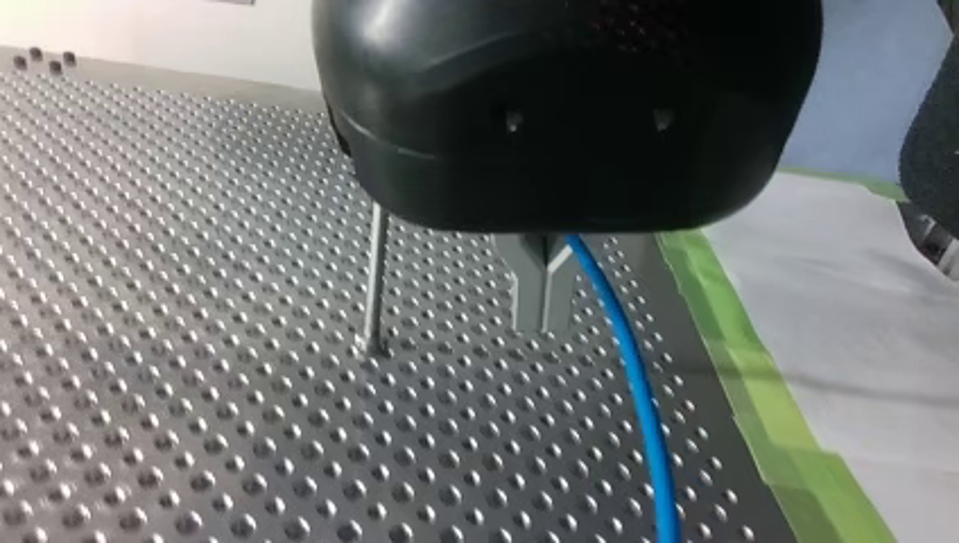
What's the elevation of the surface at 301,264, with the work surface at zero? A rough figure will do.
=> Around 0 cm.
